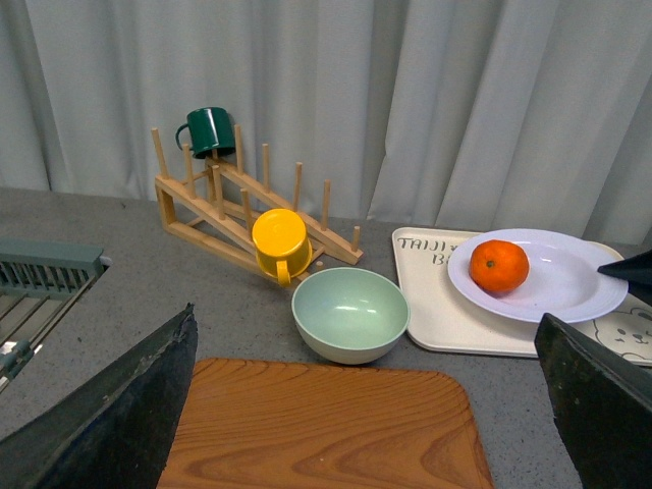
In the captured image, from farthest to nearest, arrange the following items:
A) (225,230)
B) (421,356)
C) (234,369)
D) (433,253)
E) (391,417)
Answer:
(433,253), (225,230), (421,356), (234,369), (391,417)

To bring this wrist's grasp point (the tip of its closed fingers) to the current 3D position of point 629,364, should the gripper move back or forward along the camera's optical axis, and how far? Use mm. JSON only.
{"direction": "back", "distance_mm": 23}

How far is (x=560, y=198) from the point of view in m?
0.698

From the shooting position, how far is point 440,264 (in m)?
0.656

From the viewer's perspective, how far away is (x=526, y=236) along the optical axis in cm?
68.1

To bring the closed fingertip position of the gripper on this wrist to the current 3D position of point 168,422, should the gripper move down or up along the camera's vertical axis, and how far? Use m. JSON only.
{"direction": "down", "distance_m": 0.018}

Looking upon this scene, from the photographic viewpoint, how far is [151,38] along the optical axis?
2.050ft

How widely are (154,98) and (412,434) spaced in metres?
0.636

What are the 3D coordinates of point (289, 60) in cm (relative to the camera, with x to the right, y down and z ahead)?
(-5.4, -29.1, 62.0)

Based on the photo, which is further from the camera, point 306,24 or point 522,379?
point 306,24

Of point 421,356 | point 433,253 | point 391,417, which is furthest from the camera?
point 433,253

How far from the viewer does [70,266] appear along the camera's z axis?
61.0 centimetres

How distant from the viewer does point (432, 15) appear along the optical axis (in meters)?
0.557

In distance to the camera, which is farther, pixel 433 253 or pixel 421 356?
pixel 433 253

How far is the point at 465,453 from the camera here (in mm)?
376

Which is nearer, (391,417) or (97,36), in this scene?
(391,417)

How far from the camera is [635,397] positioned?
0.230 ft

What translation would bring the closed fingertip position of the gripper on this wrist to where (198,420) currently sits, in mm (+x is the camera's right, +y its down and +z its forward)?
(-132, 145, 287)

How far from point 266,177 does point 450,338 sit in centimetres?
38.2

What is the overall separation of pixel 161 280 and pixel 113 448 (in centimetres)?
55.4

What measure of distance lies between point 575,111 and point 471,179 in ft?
0.590

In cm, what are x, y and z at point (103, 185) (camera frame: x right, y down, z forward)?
(-42.6, -12.4, 77.5)

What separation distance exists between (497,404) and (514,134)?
422 mm

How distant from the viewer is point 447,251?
0.692 metres

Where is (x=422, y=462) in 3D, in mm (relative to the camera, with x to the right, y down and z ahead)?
(88, 192, 367)

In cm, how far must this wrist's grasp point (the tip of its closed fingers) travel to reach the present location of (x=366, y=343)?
39.8

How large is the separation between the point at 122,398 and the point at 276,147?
66.7 cm
